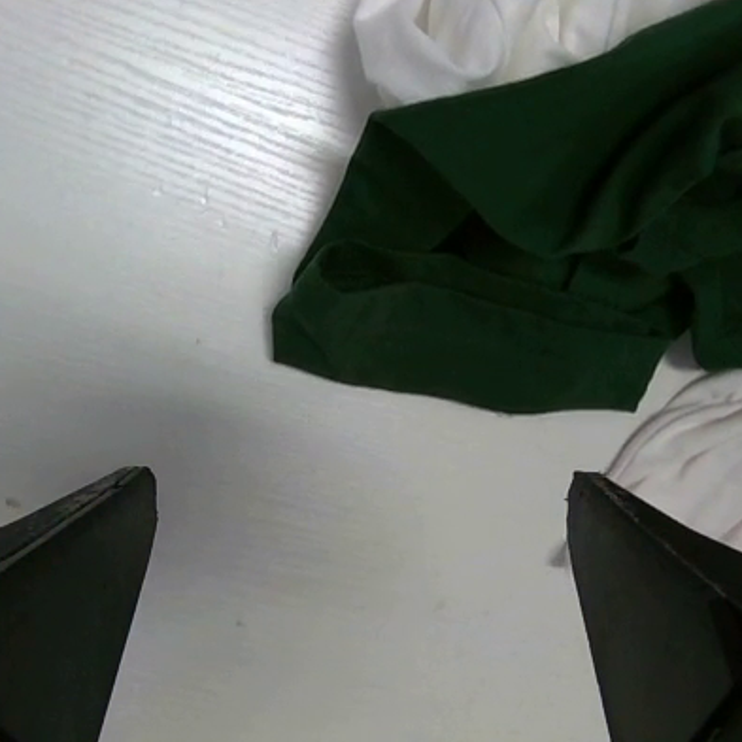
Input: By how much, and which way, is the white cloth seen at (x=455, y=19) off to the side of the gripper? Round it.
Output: Right: 3 cm
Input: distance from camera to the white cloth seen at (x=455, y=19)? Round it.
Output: 25 cm
